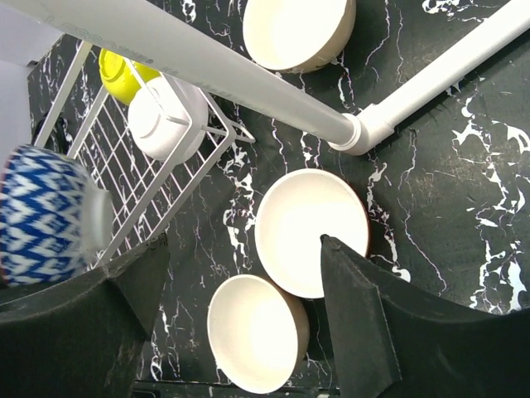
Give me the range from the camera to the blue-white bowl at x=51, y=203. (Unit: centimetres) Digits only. 23.6
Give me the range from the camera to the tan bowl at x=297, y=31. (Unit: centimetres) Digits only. 36.8
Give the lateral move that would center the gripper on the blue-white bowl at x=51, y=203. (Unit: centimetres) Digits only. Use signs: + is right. -12.9
